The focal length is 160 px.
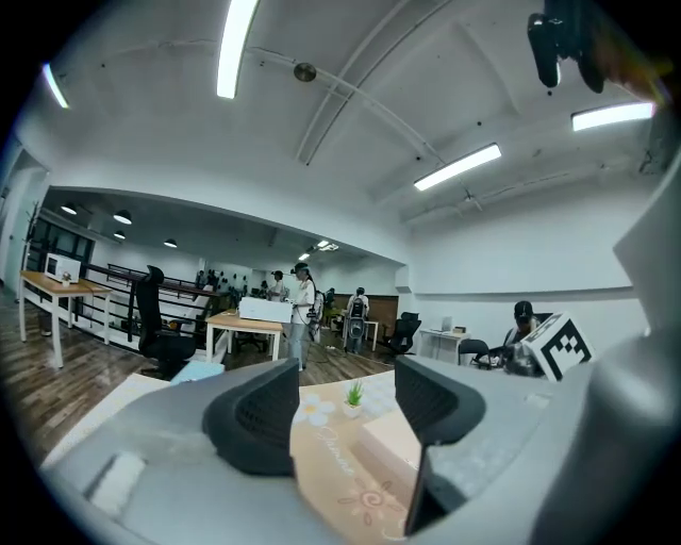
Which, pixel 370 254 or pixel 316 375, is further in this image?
pixel 370 254

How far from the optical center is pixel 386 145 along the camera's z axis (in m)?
1.975

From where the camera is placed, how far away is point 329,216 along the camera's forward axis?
102.61 inches

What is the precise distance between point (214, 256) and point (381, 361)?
549.9 cm

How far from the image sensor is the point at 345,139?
6.465 feet

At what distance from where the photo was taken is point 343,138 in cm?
195.3

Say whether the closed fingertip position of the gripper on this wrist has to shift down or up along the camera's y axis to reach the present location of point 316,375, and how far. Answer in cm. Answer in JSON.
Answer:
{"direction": "down", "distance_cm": 133.6}

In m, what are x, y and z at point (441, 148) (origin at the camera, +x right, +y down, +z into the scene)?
(1.390, -1.905, 1.760)

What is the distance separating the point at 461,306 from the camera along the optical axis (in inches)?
102.17

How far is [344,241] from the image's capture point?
2.708 m

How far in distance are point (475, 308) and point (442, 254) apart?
121.5 cm

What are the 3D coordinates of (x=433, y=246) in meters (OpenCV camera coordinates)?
(1.875, -0.692, 3.155)

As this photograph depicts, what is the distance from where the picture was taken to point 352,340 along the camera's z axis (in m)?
3.356

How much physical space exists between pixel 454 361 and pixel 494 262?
1.871 metres

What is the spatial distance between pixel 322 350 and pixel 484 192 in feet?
14.435

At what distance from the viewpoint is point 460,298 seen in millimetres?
2634

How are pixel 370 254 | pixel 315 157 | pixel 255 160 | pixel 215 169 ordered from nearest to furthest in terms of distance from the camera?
1. pixel 215 169
2. pixel 255 160
3. pixel 315 157
4. pixel 370 254

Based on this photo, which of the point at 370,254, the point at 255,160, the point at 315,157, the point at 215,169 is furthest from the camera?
the point at 370,254

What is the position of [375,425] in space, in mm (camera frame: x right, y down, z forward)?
(74, 372, 320)

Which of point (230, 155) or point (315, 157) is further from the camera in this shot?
point (315, 157)

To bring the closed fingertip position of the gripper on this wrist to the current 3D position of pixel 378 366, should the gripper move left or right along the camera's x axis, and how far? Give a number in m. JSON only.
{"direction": "right", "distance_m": 0.574}

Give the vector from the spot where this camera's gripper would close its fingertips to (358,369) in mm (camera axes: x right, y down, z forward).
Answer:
(195, 1462, 2349)

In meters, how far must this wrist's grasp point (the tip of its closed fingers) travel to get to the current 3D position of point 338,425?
0.460

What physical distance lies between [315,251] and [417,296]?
3408mm

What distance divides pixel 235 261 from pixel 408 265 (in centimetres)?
502.1

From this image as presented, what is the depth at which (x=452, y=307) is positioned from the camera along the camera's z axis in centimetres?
272.3
